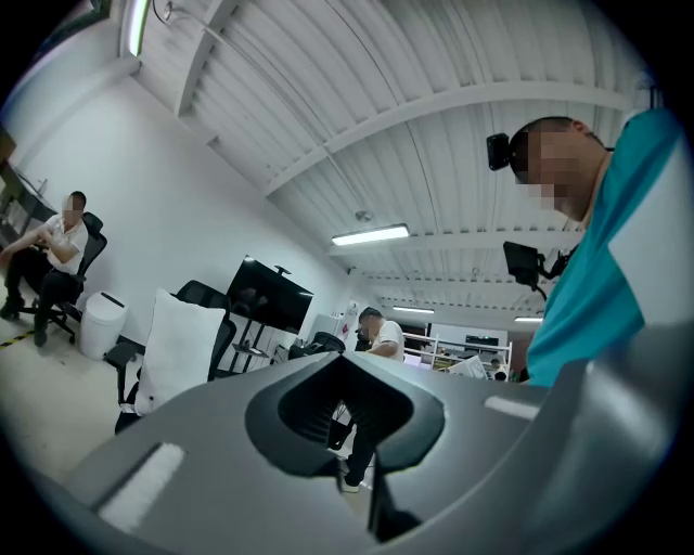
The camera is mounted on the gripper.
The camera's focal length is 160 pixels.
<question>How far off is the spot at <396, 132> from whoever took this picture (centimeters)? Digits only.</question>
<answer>120.0</answer>
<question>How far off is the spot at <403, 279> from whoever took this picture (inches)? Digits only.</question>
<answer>149.8</answer>
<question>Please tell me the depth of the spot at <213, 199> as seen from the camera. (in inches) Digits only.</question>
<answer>68.4</answer>
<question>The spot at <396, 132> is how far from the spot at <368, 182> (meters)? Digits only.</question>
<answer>0.688</answer>
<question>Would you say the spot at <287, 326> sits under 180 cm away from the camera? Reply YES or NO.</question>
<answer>NO.</answer>
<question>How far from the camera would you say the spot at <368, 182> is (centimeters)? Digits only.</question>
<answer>183.1</answer>
